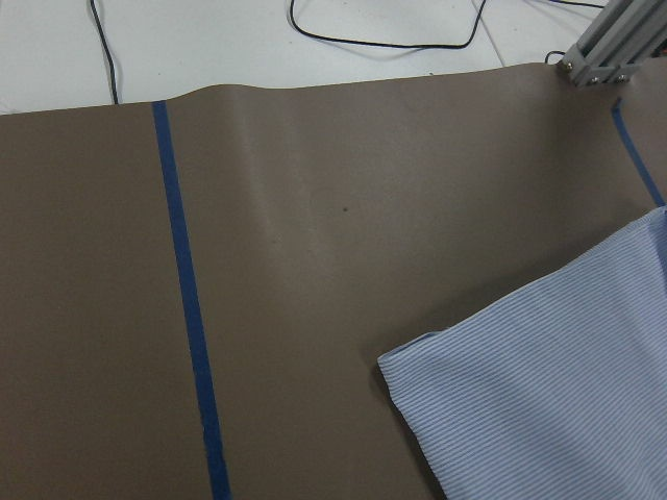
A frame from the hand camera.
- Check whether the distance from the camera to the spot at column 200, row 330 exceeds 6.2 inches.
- yep
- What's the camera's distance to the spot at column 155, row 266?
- Its depth is about 12.7 inches.
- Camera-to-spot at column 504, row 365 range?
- About 13.1 inches from the camera.
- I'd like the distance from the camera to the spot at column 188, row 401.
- The camera is 11.6 inches from the spot at column 188, row 401.
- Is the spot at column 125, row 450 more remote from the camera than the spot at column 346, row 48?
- nope
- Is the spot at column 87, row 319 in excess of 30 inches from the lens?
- nope
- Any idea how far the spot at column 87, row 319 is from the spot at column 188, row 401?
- Best guess: 3.2 inches.
